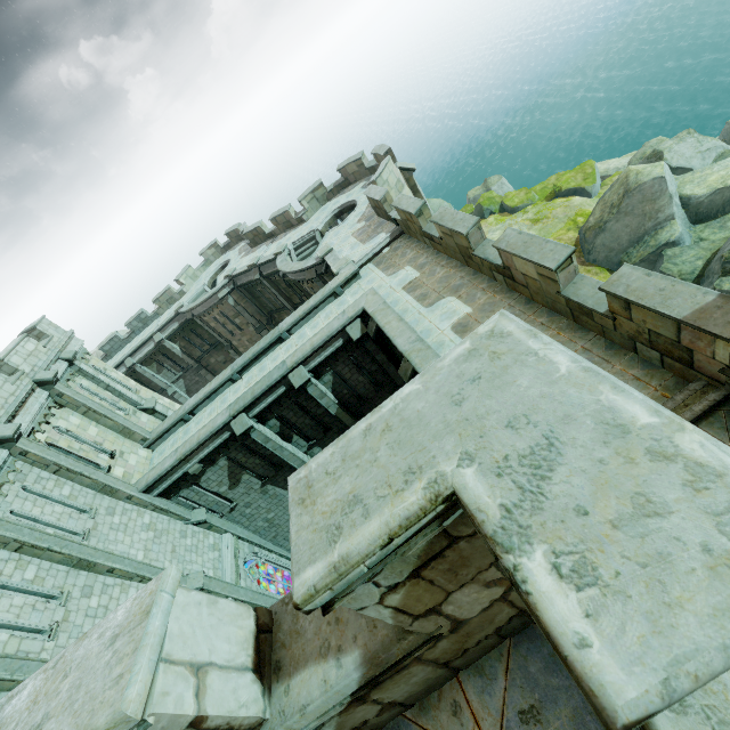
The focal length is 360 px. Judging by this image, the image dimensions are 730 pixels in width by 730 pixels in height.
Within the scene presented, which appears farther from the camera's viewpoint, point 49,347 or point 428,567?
point 49,347

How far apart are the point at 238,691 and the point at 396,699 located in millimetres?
903

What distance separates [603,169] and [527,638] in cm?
3586

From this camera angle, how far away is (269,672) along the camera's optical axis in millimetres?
2029

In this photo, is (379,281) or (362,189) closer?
(379,281)

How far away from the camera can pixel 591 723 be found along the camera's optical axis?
1807 millimetres

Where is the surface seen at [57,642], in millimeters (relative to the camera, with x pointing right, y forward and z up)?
(-8882, 10547, -8026)

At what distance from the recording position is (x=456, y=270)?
531 inches

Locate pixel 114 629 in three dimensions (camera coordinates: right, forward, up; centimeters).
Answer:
(-125, 182, -131)

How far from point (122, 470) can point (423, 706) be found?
18.3 metres

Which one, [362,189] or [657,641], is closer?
[657,641]

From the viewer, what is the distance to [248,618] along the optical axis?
84.2 inches

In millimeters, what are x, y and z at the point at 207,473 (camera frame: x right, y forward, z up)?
(-7243, 16734, -4994)

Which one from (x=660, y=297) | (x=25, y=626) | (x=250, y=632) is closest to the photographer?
(x=250, y=632)

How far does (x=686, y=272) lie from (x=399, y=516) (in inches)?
948

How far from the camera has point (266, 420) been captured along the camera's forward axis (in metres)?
16.3

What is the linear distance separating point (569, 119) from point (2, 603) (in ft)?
256

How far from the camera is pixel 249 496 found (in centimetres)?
1831

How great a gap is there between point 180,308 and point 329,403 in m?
23.1

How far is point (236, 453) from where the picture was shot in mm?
16688

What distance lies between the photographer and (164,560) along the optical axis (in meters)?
14.9

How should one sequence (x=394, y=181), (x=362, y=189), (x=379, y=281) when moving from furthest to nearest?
(x=362, y=189) → (x=394, y=181) → (x=379, y=281)

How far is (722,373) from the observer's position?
5.97 metres
